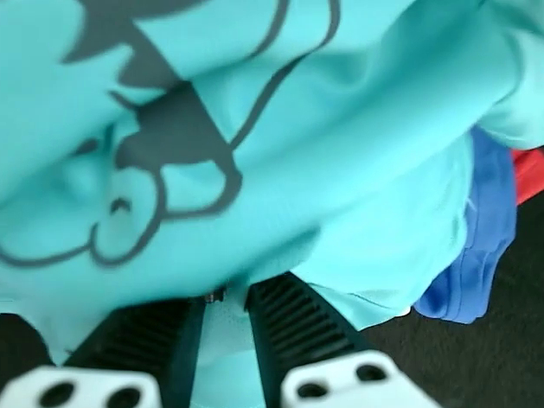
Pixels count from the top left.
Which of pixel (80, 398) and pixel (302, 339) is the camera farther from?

pixel (302, 339)

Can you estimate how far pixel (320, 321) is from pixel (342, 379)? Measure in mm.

19 millimeters

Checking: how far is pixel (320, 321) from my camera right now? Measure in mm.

92 millimeters

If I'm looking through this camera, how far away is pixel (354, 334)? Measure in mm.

88 millimeters

